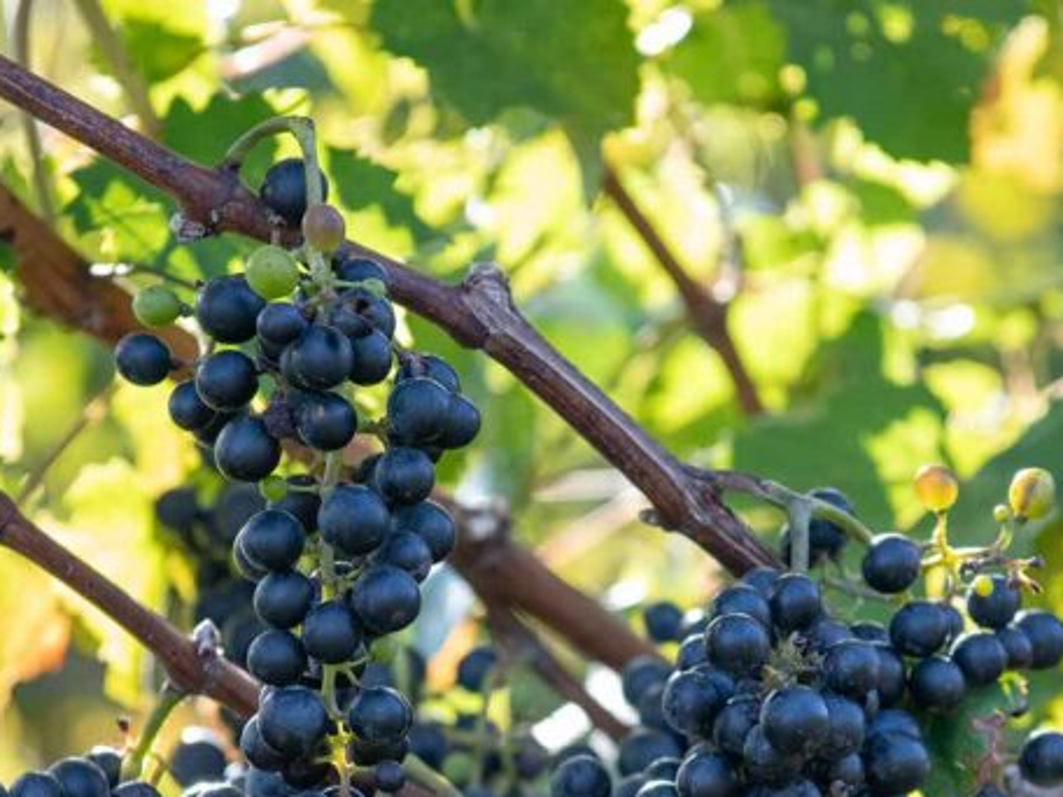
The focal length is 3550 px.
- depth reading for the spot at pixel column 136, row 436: 0.965m
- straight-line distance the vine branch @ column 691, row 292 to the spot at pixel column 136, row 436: 0.186m
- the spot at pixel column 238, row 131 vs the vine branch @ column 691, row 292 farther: The vine branch @ column 691, row 292
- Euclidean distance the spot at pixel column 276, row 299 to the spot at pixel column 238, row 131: 0.200m
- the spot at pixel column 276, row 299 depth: 0.699m
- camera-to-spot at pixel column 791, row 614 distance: 0.709m
